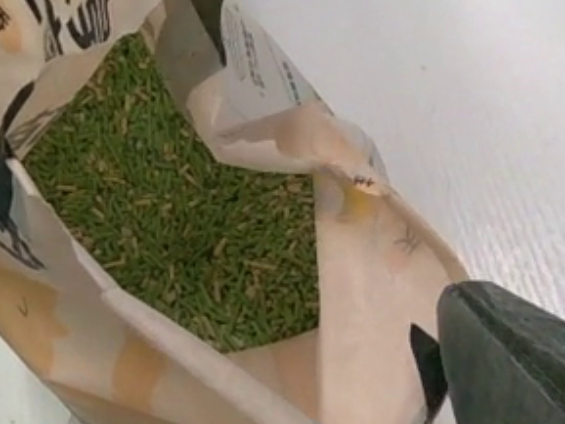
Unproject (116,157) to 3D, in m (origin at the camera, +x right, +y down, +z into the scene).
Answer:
(-0.059, -0.019, 0.295)

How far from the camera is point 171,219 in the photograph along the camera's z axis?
0.955ft

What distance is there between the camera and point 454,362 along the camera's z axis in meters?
0.14

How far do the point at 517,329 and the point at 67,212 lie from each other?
198 millimetres

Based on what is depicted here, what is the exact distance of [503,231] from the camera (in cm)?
33.2

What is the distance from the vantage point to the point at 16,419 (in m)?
0.34

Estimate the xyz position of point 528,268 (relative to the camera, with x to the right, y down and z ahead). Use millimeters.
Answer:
(90, 21, 323)

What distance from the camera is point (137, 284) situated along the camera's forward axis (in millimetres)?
280

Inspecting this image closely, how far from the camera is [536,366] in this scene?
11.1 cm

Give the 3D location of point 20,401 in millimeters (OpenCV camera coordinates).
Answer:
(-109, 79, 344)

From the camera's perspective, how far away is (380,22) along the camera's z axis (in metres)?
0.39

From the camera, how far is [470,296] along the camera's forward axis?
141 millimetres

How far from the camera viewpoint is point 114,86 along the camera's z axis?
0.975 ft
